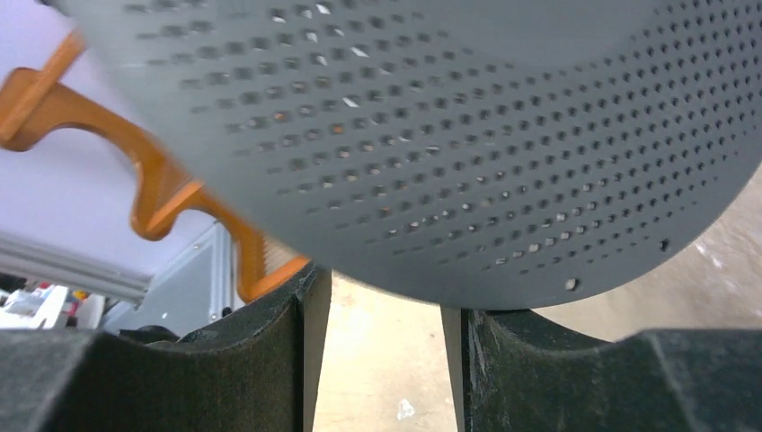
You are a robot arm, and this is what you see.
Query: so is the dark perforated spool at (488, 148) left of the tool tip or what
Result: No
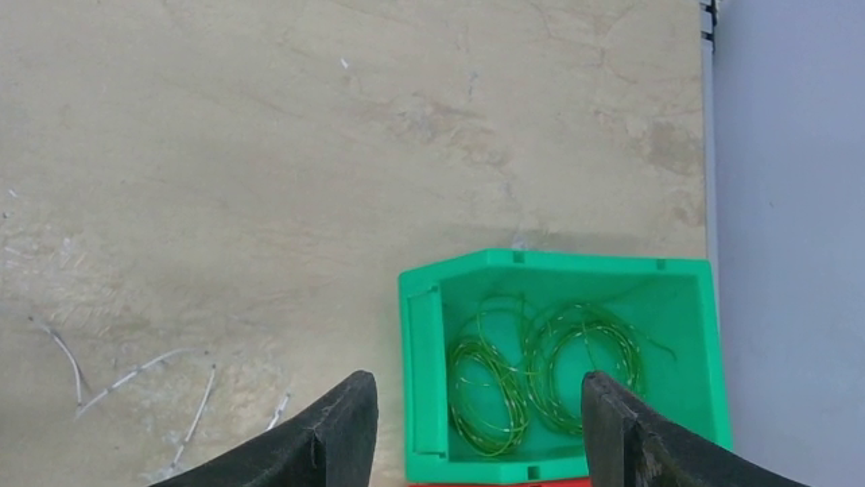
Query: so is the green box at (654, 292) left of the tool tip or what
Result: No
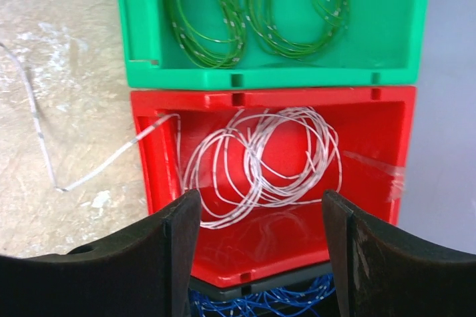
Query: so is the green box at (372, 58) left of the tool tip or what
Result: No
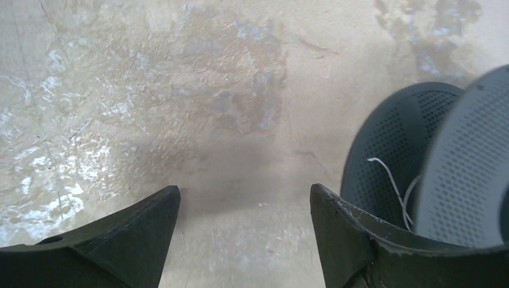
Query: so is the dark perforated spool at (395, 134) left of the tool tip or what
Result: No
